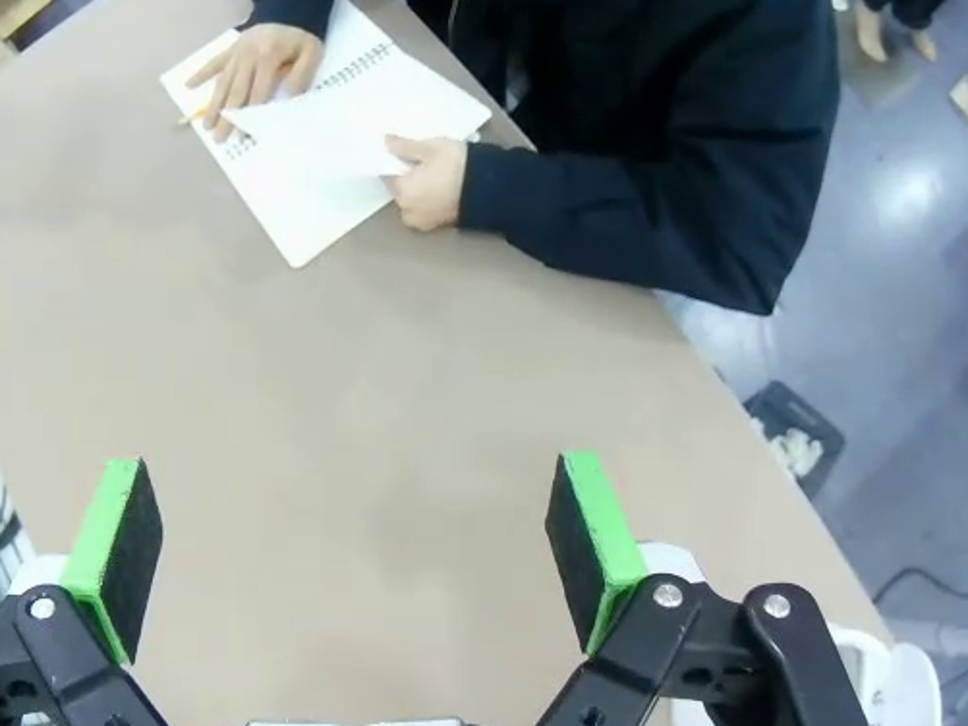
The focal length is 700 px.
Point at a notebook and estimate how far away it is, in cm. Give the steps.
Pixel: (308, 165)
Opposite edges: (239, 194), (416, 60)
Size in pixels = √((416 − 239)² + (194 − 60)²) = 222 px
True size ≈ 21.6 cm
Depth = focal length × true size / size in pixels = 700 × 21.6 / 222 = 68.1 cm
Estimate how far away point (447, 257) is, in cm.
60.3
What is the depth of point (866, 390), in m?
1.36
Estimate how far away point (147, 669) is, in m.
0.52
